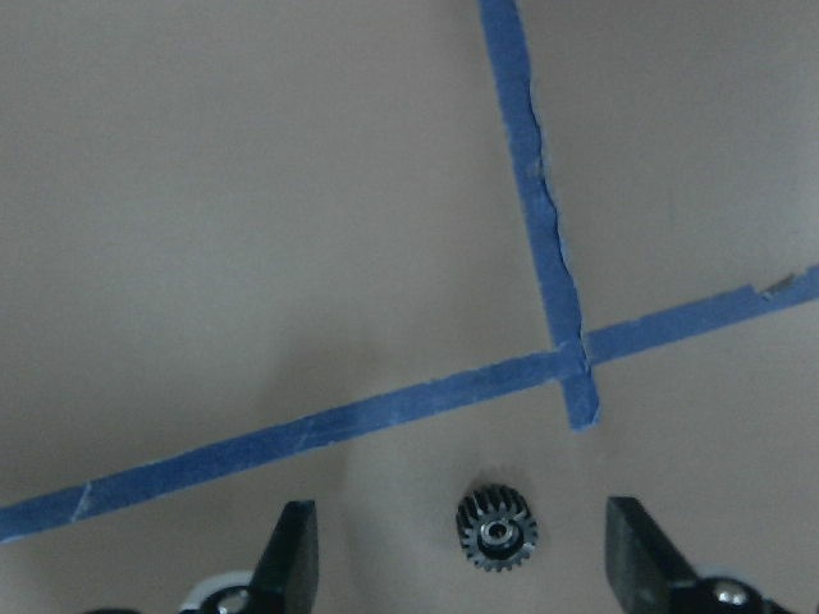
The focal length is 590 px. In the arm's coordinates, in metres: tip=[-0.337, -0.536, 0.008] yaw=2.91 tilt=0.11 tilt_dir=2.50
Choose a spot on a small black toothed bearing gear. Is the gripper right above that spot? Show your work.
Small black toothed bearing gear: pixel (495, 523)
Spot straight below the gripper: (453, 505)
Offset right in the picture ≈ 0.011 m
Offset up in the picture ≈ -0.005 m
Picture right, in the arm's axes = (cos(yaw), sin(yaw)) = (cos(2.91), sin(2.91)) = (-0.973, 0.230)
Picture up, in the arm's axes = (-sin(yaw), cos(yaw)) = (-0.230, -0.973)
Move = offset right × picture right + offset up × picture up = 0.011 × (-0.973, 0.230) + (-0.005) × (-0.230, -0.973) = (-0.010, 0.007) m
New position = tip + move = (-0.337, -0.536) + (-0.010, 0.007) = (-0.347, -0.529) m
Length of the move = √((-0.010)² + 0.007²) = 0.012 m
Lined up (within 0.02 m)? 0.012 < 0.02, so yes
